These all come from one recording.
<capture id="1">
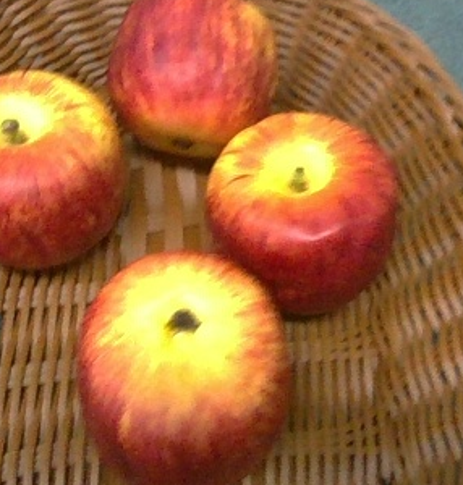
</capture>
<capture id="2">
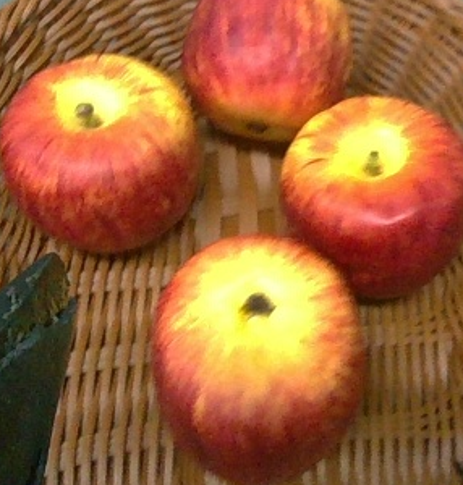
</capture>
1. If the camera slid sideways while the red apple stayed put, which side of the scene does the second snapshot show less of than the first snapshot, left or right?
right
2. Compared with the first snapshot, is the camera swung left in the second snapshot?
yes
